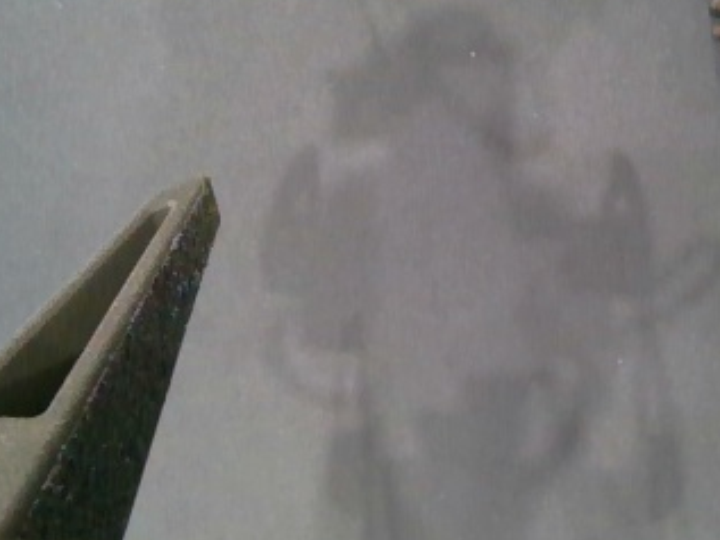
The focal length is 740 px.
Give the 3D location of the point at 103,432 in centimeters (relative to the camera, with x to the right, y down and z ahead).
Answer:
(-2.9, 1.8, 8.8)

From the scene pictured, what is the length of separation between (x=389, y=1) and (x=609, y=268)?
0.120 metres

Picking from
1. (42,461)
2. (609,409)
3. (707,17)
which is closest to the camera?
(42,461)

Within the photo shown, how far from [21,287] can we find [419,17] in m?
0.170

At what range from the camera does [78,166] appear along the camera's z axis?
262 millimetres

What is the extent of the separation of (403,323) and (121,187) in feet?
0.358

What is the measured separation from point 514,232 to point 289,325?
0.088 meters

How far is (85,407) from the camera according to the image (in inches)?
3.30

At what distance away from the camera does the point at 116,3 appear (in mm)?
244

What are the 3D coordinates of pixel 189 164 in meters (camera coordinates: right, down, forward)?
(-0.057, -0.037, 0.258)

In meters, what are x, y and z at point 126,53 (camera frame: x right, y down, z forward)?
(-0.076, -0.072, 0.249)

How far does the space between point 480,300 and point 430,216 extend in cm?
3.6

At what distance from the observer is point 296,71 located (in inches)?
9.65

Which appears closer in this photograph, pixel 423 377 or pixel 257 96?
pixel 257 96

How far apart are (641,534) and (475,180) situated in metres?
0.157

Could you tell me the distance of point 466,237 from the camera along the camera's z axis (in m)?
0.257

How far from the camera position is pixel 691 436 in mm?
272

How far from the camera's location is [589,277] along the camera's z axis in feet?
0.843

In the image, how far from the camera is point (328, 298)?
0.883ft

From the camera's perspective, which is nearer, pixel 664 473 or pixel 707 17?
pixel 707 17

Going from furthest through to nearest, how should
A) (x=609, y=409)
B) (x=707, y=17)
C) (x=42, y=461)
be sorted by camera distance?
(x=609, y=409) > (x=707, y=17) > (x=42, y=461)

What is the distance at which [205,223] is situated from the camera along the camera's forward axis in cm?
12.5

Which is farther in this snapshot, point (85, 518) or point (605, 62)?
point (605, 62)
